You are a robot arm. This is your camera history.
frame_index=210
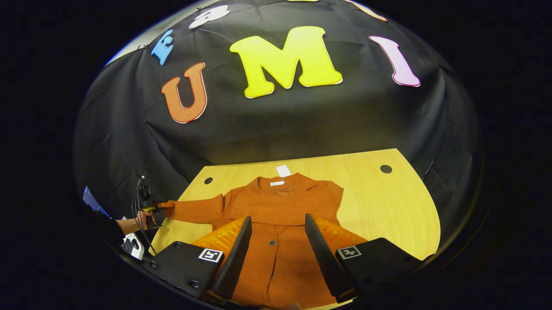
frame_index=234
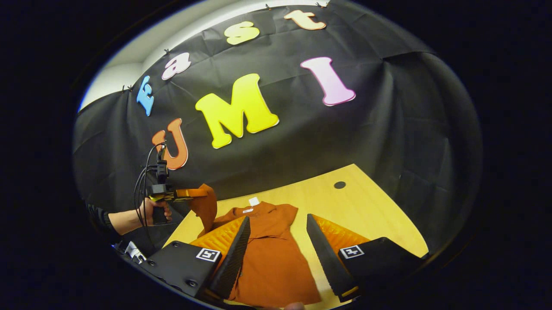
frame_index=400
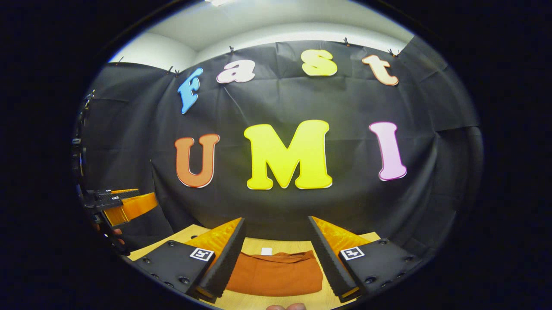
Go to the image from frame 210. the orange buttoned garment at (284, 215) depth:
38.7 cm
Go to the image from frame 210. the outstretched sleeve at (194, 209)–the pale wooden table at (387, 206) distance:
77.1 cm
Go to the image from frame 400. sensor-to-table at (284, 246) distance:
54.8 cm
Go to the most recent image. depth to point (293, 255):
48.8 cm
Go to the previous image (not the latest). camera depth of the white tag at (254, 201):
70.2 cm
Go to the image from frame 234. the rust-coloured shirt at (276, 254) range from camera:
33.2 cm
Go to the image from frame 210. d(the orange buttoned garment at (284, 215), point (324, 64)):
59.5 cm
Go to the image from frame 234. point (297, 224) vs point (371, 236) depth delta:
17.8 cm
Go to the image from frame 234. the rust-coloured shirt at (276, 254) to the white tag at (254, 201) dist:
39.6 cm
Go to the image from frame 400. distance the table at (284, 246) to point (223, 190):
43.0 cm
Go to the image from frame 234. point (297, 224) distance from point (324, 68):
79.8 cm
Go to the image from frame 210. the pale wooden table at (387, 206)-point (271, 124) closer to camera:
the pale wooden table at (387, 206)
